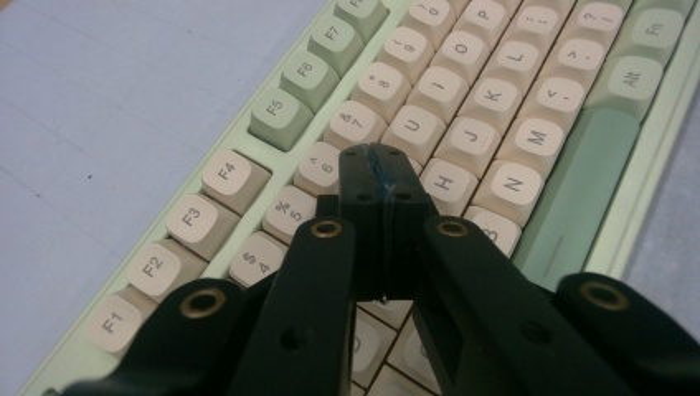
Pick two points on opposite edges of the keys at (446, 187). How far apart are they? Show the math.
Real size ≈ 1.6 cm
Edges: (423, 175), (468, 199)
Size in pixels = √((468 - 423)² + (199 - 175)²) = 51 px
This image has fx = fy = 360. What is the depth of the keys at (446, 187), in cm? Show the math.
Distance from the camera = focal length · real size / size in pixels = 360 · 1.6 / 51 = 11.3 cm
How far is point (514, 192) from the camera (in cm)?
11.1
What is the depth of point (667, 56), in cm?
12.4
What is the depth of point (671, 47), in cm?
12.2
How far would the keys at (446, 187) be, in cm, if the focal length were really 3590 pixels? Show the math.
Distance from the camera = focal length · real size / size in pixels = 3590 · 1.6 / 51 = 112.6 cm
